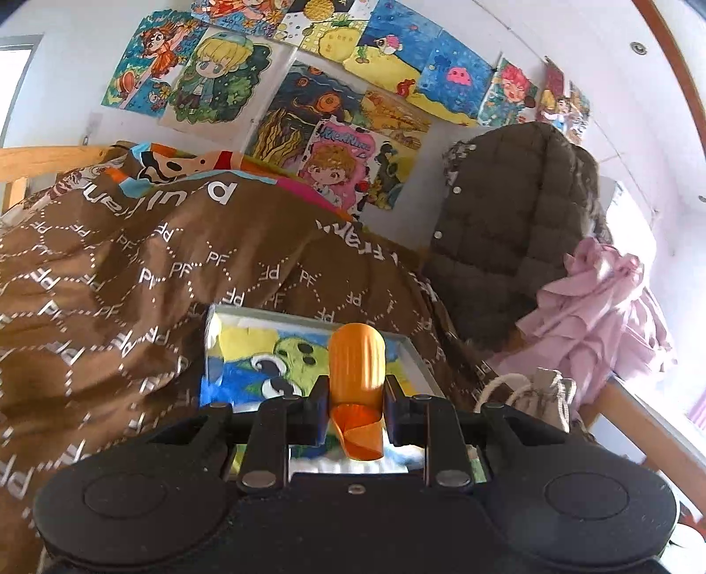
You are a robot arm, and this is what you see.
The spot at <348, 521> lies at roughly 0.049 metres from the camera.
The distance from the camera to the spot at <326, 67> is 0.843 metres.
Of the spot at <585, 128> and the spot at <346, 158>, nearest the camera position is the spot at <346, 158>.
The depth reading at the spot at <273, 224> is 0.579 metres.
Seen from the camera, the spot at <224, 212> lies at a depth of 0.541 metres.
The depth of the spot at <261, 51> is 0.765 metres.
